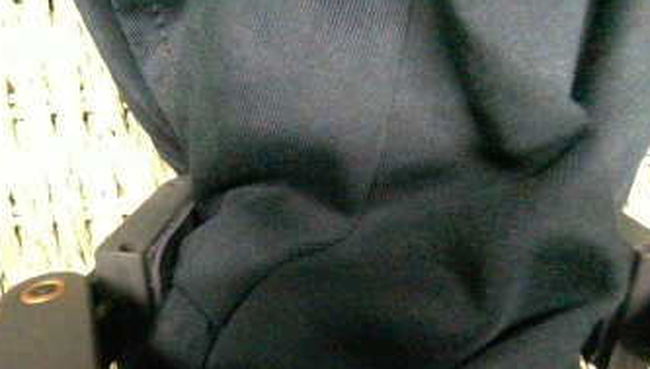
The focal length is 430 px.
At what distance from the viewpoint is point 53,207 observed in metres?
0.10

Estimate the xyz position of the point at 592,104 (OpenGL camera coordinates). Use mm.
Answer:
(47, 14, -74)

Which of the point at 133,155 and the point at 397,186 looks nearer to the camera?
the point at 397,186

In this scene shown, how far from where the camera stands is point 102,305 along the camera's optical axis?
7.0cm

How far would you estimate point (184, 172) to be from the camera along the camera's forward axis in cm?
8.8

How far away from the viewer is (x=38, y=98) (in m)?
0.10

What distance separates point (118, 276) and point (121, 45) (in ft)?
0.14

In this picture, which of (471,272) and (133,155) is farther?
(133,155)

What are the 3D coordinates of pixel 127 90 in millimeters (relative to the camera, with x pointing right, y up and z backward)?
(-38, 18, -83)

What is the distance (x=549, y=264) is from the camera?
67 mm

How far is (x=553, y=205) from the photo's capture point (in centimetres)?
6.8

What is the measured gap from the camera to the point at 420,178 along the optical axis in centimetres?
7.3

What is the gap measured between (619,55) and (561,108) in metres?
0.02

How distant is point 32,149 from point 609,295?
12.4 cm

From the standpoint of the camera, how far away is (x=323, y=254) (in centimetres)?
7.0

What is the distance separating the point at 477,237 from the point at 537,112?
0.078 feet

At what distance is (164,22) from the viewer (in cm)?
8.2

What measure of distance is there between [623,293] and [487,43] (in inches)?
1.87

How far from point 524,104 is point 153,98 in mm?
68

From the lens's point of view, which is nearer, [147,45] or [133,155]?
[147,45]

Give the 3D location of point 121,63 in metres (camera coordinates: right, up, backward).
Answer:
(-0.038, 0.023, -0.082)
